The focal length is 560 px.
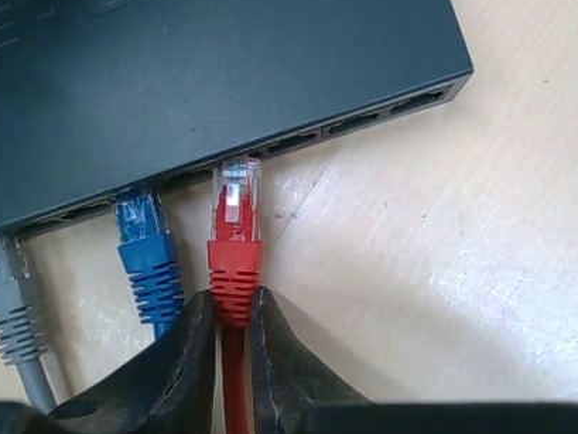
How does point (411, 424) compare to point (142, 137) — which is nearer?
point (411, 424)

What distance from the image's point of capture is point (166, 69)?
0.449 feet

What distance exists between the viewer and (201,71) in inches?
5.36

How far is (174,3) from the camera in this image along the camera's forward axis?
13.7 centimetres

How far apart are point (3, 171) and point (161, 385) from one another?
0.087m

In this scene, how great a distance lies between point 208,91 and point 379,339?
79 millimetres

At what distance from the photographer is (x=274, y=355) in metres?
0.097

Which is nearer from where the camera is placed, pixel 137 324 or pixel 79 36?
pixel 79 36

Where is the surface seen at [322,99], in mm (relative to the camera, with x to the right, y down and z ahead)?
(8, -28, 134)

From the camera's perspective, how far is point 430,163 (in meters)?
0.153

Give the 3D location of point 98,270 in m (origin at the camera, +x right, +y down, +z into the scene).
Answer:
(-0.057, 0.016, 0.162)

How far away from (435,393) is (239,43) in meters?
0.104

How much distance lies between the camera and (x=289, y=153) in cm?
15.6

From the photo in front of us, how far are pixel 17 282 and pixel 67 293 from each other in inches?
0.95

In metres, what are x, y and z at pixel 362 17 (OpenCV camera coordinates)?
(0.017, -0.047, 0.133)

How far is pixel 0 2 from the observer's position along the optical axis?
0.141m

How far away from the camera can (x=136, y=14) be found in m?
0.137

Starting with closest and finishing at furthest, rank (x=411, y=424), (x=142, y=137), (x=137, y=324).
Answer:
1. (x=411, y=424)
2. (x=142, y=137)
3. (x=137, y=324)

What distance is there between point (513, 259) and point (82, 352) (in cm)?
12.4

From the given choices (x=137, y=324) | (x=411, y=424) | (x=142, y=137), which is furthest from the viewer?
(x=137, y=324)

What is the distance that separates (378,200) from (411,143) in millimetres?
18

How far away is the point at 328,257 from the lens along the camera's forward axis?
15.5cm
